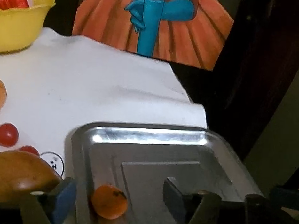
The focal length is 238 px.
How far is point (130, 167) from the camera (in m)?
0.25
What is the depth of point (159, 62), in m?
0.56
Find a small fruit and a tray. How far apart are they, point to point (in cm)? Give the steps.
Small fruit: at (109, 201), depth ≈ 18.4 cm
Tray: at (140, 138), depth ≈ 28.6 cm
Gap across the image ≈ 5.6 cm
Depth gap = 28.6 - 18.4 = 10.2 cm
Straight-line distance = sqrt(gap across the image^2 + depth gap^2) = sqrt(5.6^2 + 10.2^2) = 11.6 cm
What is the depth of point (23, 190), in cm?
14.6
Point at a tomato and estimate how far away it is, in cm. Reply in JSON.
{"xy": [7, 134], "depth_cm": 22.0}
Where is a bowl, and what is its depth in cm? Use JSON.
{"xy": [7, 26], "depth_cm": 34.0}
